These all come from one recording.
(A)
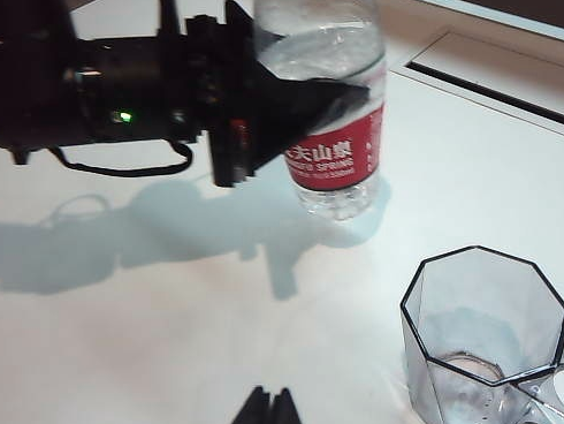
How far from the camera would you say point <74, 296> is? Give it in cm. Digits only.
43.9
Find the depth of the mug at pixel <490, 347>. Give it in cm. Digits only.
33.6
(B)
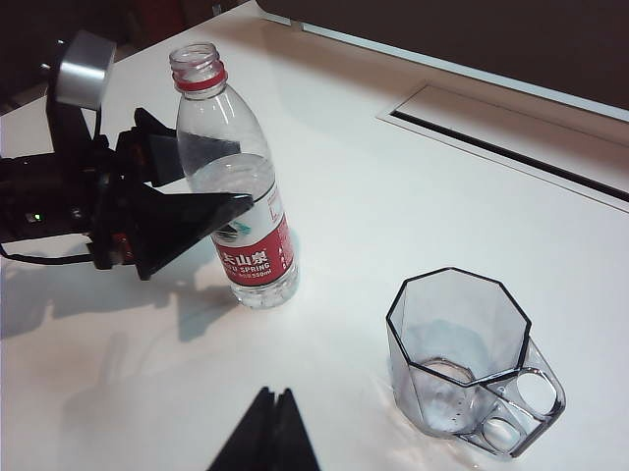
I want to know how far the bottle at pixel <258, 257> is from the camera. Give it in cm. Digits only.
34.8
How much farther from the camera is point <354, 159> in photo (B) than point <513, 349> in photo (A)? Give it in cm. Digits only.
23.2
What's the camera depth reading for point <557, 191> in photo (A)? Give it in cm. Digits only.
43.7
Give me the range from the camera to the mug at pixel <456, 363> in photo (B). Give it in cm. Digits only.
35.4
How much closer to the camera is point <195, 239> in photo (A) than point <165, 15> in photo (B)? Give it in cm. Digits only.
195.9
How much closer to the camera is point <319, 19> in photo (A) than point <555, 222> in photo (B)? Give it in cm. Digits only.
17.4
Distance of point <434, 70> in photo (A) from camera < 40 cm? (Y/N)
N.
